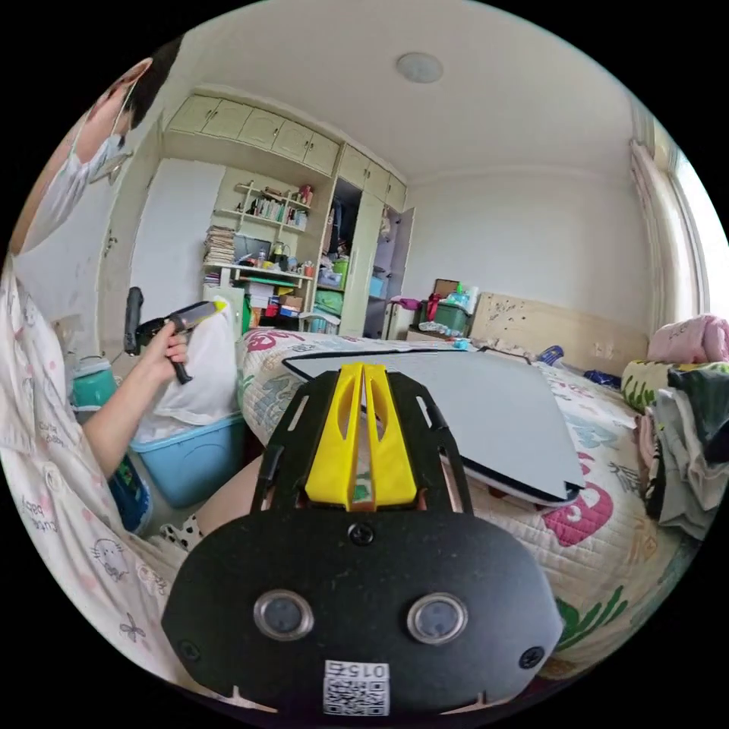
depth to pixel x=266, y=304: 2.59 m
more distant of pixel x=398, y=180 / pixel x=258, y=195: Pixel x=398, y=180
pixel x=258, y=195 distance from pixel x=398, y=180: 2.32 m
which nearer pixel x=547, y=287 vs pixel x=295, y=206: Pixel x=547, y=287
